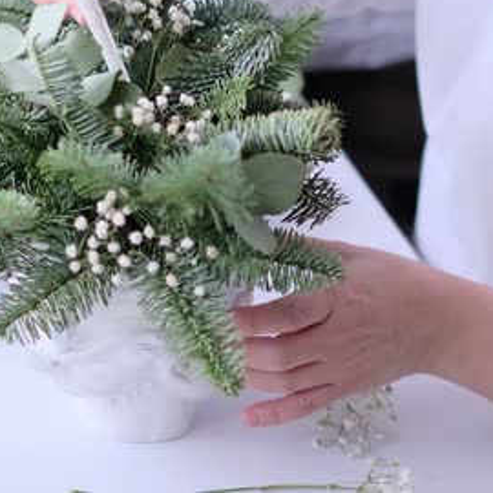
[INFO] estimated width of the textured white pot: 0.11 m
